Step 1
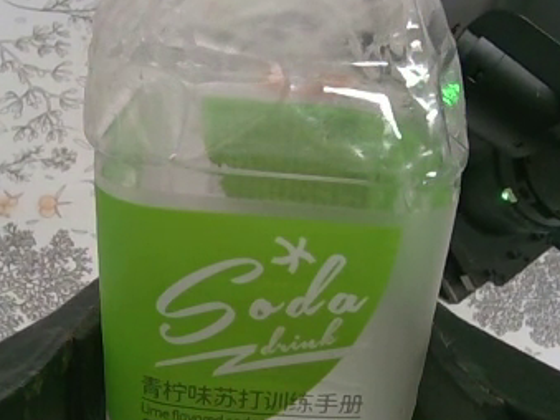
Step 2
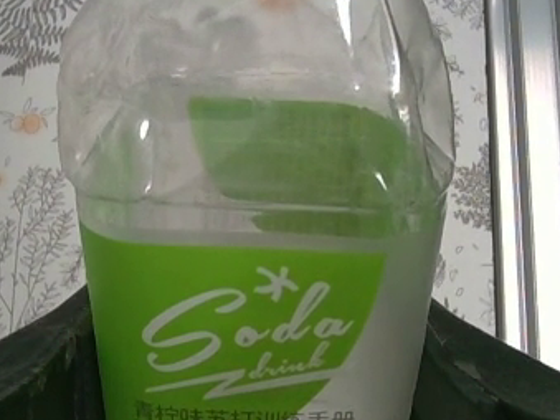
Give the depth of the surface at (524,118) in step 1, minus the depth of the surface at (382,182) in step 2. 17.1 centimeters
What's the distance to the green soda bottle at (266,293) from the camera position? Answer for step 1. about 8.5 centimeters
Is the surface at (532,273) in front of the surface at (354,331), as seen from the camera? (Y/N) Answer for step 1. N
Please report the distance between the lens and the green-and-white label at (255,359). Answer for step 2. about 8.6 centimeters
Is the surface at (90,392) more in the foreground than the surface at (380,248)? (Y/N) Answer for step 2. N
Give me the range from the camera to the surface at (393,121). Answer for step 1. about 8.3 centimeters
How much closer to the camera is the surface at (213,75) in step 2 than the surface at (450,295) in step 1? 30.0 centimeters
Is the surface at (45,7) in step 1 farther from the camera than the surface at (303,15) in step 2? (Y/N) Y
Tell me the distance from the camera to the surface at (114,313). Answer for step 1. about 9.3 centimeters
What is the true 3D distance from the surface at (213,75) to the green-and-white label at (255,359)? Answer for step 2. about 3.7 centimeters
